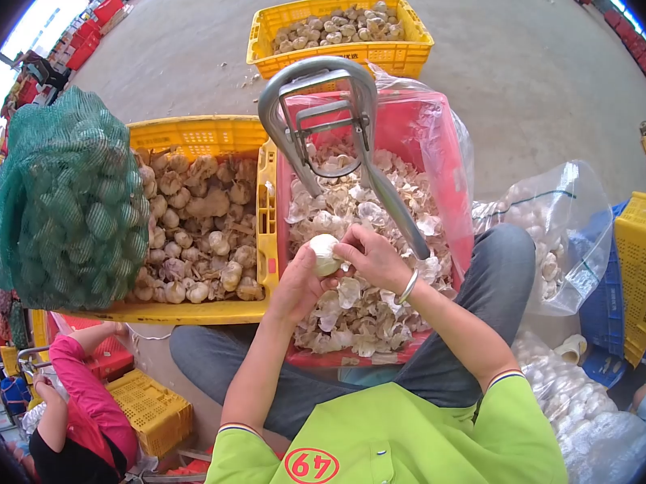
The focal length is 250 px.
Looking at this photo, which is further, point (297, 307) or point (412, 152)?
point (412, 152)

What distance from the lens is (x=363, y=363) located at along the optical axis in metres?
0.46

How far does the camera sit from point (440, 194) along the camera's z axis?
515mm

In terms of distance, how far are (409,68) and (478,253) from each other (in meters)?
0.69

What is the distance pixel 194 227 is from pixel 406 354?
1.960 ft

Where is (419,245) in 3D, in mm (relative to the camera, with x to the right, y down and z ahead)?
(136, 4, 333)

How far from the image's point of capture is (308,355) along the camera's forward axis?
0.47 metres

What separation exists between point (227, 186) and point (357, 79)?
0.49 m

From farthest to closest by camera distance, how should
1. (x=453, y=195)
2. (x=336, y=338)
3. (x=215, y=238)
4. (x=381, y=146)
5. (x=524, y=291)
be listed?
(x=381, y=146) → (x=215, y=238) → (x=453, y=195) → (x=336, y=338) → (x=524, y=291)

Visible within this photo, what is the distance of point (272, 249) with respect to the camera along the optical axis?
0.42 m

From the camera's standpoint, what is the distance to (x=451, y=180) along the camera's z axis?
0.48m

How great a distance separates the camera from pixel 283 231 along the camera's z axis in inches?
19.91

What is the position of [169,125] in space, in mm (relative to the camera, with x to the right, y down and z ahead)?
(-319, -242, 403)

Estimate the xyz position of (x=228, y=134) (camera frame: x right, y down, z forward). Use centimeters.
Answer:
(-20.8, -23.5, 48.3)

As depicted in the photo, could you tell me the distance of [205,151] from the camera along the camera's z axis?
53.6 centimetres

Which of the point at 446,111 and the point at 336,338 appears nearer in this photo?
the point at 336,338

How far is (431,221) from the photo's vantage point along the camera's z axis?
0.52m

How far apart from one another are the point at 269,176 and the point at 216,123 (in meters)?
0.17

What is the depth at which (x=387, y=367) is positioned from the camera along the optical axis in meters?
0.50

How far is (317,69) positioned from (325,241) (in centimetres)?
23.5

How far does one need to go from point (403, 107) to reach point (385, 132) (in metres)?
0.09

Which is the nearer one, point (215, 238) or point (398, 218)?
point (398, 218)

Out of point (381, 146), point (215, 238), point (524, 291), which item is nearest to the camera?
point (524, 291)
